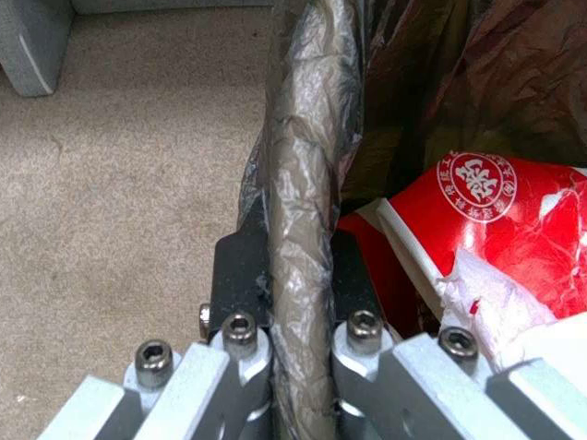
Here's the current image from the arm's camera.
- Estimate the distance between the camera and the surface at column 9, row 246. [centimetres] Number only.
= 51.0
- The surface at column 120, row 274 is how far from the surface at column 162, row 316 in centimetres? Number only.
= 6.8
- Tell me the distance from the viewpoint to the surface at column 571, row 19. [centimetres] Number only.
= 19.4
